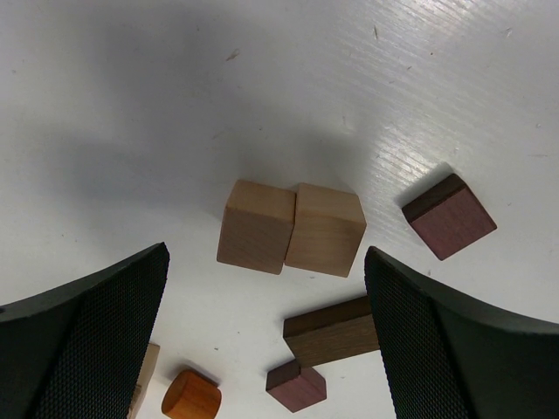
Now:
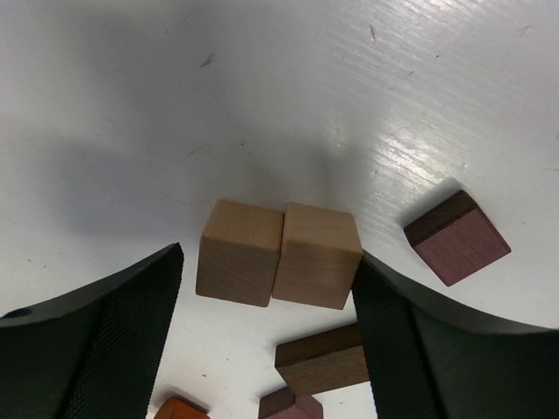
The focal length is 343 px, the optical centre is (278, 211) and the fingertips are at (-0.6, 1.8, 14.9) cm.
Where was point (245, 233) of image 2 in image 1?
[263, 206]
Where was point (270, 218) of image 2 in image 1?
[284, 196]
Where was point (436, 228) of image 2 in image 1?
[430, 205]
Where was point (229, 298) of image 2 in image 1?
[246, 266]
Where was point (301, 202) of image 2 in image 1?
[311, 182]
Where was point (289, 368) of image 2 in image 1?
[296, 339]
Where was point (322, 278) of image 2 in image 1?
[331, 247]
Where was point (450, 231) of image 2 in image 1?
[442, 209]
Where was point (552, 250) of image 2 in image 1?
[534, 229]
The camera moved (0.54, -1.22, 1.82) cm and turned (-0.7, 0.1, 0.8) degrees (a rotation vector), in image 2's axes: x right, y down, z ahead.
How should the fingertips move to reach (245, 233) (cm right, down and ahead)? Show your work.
In image 1: (263, 206)
Lens distortion: small
With the camera's turn undone = (263, 206) rotated by (0.7, -0.1, -0.8) degrees = (262, 202)
Disparity in y = 202 - 233 = -31 px
Pixels from centre = 202 - 211 = -9 px
Depth = (focal length * move down - pixels from centre * move ahead) / disparity = (343 * (-1.22) - (-9) * 1.82) / (-31) = (-418.46 - (-16.38)) / (-31) = -402.08 / (-31) = 13.0 cm
Right of the camera = (x - centre x) * depth / focal length = (245 - 278) * 13.0 / 343 = -1.3 cm
Down from the camera = (y - centre y) * depth / focal length = (233 - 211) * 13.0 / 343 = 0.8 cm
From the fingertips = (right, down, depth) - fingertips = (-1.3, 0.8, 13.0) - (-0.6, 1.8, 14.9) = (-0.7, -1.0, -1.9) cm
Between the fingers? no
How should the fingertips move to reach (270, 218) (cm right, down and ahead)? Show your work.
In image 1: (284, 196)
Lens distortion: small
With the camera's turn undone = (284, 196) rotated by (0.7, -0.1, -0.8) degrees = (283, 192)
Disparity in y = 192 - 218 = -26 px
Pixels from centre = 192 - 211 = -19 px
Depth = (focal length * move down - pixels from centre * move ahead) / disparity = (343 * (-1.22) - (-19) * 1.82) / (-26) = (-418.46 - (-34.58)) / (-26) = -383.88 / (-26) = 14.8 cm
Right of the camera = (x - centre x) * depth / focal length = (270 - 278) * 14.8 / 343 = -0.3 cm
Down from the camera = (y - centre y) * depth / focal length = (218 - 211) * 14.8 / 343 = 0.3 cm
From the fingertips = (right, down, depth) - fingertips = (-0.3, 0.3, 14.8) - (-0.6, 1.8, 14.9) = (0.3, -1.5, -0.1) cm
Between the fingers? maybe
